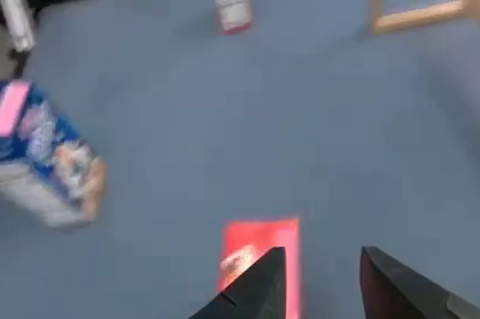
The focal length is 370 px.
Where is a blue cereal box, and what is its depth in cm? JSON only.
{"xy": [21, 146], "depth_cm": 28.3}
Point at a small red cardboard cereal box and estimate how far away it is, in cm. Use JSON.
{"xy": [273, 238], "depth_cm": 23.7}
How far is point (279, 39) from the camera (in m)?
0.48
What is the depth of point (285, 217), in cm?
34.7
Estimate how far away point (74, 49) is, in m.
0.50
